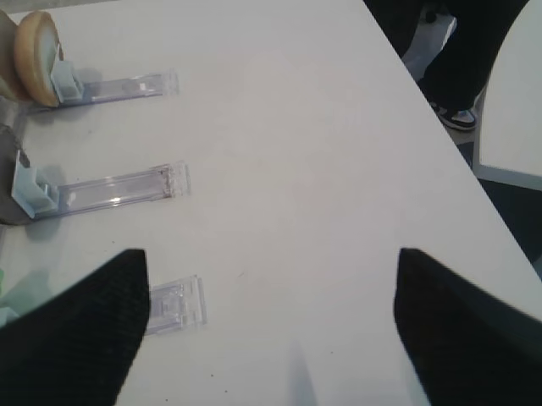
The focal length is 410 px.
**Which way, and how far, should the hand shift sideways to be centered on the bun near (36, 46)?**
Maybe 19.4 cm to the left.

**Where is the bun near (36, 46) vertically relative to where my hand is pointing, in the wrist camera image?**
Should be 5.2 cm up.

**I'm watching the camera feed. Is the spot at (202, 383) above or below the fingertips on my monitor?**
The spot at (202, 383) appears below the fingertips in the photo.

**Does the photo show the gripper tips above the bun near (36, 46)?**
No.

